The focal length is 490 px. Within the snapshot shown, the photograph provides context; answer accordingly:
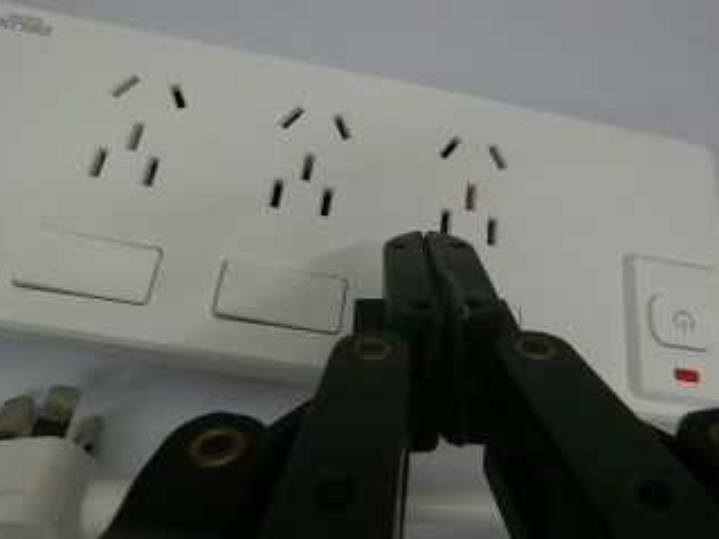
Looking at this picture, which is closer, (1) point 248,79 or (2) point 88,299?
(2) point 88,299

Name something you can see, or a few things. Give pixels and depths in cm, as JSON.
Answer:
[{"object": "switch", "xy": [681, 317], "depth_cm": 12.1}]

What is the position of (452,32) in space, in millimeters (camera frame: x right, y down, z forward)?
(35, -89, 181)

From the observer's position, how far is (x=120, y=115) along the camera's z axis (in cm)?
13.0

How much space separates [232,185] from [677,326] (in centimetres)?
11.9

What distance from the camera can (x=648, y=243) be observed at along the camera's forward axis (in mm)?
129

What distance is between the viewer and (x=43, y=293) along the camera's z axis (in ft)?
0.371

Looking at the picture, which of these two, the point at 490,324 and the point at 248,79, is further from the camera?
the point at 248,79

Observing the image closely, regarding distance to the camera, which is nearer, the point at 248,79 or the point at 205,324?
the point at 205,324

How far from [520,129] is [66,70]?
0.125m

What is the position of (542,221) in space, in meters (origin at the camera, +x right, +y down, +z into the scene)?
(0.050, -0.013, 0.130)

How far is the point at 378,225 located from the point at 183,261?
0.048 m

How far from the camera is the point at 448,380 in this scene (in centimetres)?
8.1

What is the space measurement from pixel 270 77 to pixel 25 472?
0.108m

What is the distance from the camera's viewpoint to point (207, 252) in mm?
119

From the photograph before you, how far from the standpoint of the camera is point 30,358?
13.2 cm

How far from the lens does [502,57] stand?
7.04 inches

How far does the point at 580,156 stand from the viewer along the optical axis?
0.451ft
